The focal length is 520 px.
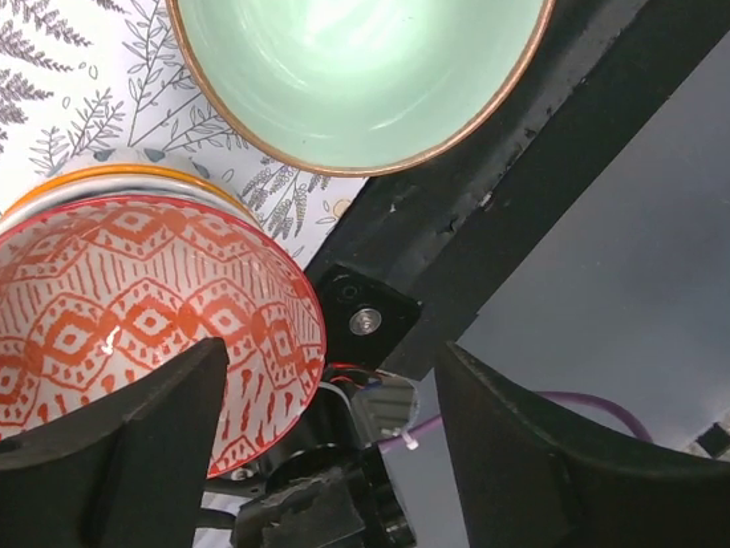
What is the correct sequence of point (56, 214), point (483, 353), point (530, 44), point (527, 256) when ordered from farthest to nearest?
point (483, 353), point (527, 256), point (530, 44), point (56, 214)

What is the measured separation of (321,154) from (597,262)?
0.801 feet

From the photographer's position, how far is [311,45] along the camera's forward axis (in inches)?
7.71

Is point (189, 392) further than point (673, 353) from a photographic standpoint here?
No

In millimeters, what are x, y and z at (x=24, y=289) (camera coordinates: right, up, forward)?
(-116, -5, 170)

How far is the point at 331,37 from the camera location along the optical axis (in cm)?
19.7

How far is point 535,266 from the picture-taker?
33.7cm

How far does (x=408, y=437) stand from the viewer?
15.60 inches

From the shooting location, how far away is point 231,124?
0.528ft

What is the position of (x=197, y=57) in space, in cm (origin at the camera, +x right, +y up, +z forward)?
(-4.8, 6.2, 14.8)

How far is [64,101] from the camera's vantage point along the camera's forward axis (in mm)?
201

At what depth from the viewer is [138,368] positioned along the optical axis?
0.209 m

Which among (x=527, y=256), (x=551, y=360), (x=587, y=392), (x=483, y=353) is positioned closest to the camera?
(x=527, y=256)

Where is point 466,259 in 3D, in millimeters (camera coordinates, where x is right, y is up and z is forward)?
(60, 9, 316)

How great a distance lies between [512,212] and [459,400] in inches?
8.08

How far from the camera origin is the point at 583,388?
44.1cm

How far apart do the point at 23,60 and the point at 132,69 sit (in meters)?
0.039

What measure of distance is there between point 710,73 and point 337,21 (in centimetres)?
22.2

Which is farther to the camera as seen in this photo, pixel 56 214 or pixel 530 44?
pixel 530 44

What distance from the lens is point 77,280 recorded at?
0.611 ft

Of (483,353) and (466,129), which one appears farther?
(483,353)

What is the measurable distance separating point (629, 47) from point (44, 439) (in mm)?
299

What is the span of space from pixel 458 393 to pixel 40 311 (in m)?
0.152
